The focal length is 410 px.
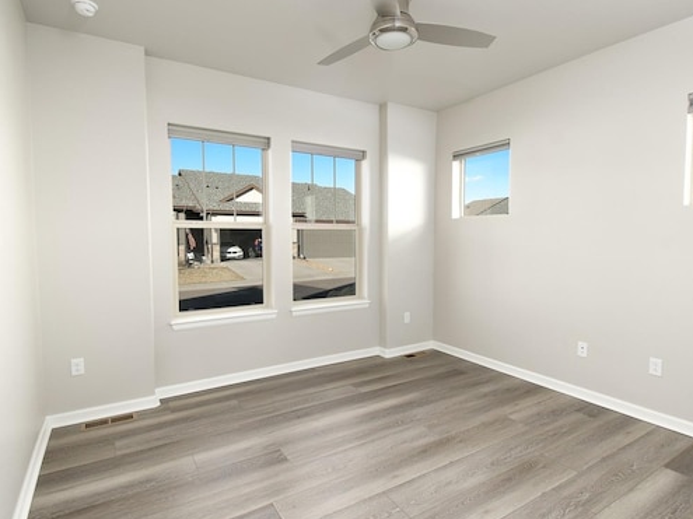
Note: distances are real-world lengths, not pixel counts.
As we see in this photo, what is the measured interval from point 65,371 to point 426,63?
3.59 m

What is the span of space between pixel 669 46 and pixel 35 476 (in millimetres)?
4712

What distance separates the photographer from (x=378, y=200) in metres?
4.49

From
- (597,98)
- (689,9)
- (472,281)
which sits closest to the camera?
(689,9)

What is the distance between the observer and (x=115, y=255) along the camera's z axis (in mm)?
3046

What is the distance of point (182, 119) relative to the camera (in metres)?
3.43

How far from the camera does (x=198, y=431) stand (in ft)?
9.25

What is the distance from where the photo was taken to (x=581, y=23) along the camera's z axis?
2.72 meters

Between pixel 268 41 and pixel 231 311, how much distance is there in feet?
7.45

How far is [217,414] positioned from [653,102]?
151 inches

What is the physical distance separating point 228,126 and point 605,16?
114 inches

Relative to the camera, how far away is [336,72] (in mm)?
3534

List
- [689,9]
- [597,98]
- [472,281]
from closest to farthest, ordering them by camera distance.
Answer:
[689,9]
[597,98]
[472,281]

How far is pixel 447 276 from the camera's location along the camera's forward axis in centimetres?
460

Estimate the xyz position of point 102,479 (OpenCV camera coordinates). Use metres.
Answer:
(-1.34, 1.21, 2.29)

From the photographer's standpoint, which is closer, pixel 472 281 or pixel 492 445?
pixel 492 445

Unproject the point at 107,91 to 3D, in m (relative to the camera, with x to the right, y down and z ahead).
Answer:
(-1.71, -1.20, 2.99)

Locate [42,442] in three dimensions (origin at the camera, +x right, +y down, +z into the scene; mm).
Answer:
(-1910, 1155, 2621)

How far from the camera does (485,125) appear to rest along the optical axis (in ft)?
13.5

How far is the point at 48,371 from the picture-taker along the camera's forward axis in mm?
2881

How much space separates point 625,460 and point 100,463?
3.10 m

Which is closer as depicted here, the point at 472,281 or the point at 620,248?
the point at 620,248

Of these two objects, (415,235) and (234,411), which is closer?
(234,411)
